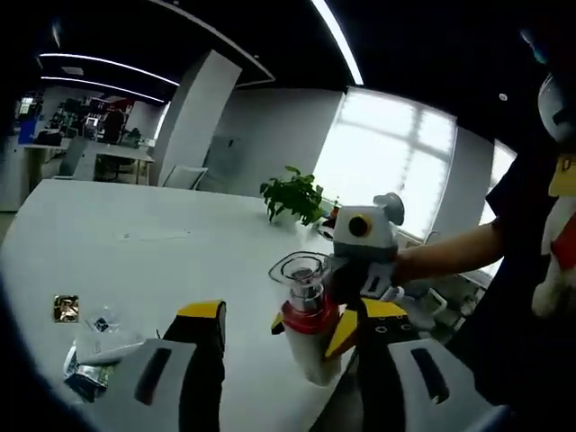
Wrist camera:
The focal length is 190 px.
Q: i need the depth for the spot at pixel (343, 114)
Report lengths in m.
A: around 2.476 m
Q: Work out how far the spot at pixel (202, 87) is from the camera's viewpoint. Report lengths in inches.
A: around 84.0 in
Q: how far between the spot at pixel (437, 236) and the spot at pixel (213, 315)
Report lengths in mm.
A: around 2517 mm
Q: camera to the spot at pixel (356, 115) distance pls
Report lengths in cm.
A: around 237.5 cm
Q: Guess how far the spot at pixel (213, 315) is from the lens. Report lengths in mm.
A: around 82 mm
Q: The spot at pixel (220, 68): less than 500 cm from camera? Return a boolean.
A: true
